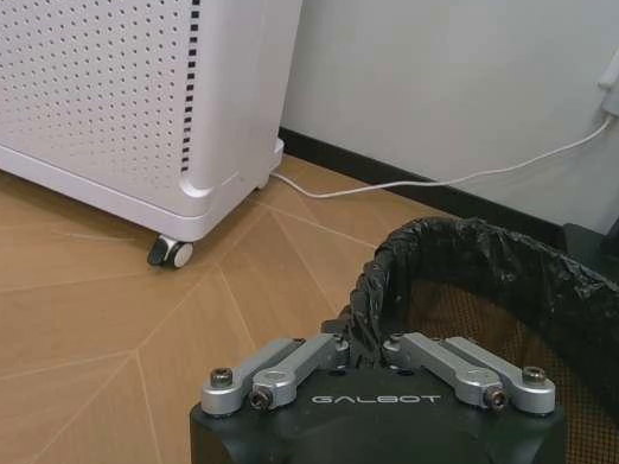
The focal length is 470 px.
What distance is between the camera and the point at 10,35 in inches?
23.74

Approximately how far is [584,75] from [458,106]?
22.9 centimetres

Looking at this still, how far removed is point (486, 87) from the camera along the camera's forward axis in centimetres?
88.1

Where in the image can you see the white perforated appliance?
(85, 62)

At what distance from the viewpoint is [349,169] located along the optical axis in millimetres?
1063

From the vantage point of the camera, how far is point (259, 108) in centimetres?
72.0

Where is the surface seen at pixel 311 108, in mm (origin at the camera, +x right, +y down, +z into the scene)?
(4, -275, 1036)

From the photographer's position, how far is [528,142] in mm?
904

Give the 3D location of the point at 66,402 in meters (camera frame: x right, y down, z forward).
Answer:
(-0.259, 0.183, 0.516)

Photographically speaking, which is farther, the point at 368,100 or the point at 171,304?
the point at 368,100

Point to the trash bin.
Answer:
(512, 285)

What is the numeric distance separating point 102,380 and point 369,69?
0.736 m

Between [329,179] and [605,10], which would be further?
[329,179]

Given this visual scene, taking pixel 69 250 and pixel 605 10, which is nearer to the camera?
pixel 69 250

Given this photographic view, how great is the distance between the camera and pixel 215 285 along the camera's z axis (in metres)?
0.707

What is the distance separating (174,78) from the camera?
1.811 feet

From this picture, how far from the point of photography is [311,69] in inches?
39.05

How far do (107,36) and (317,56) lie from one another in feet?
1.665

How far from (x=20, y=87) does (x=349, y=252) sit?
0.551 meters
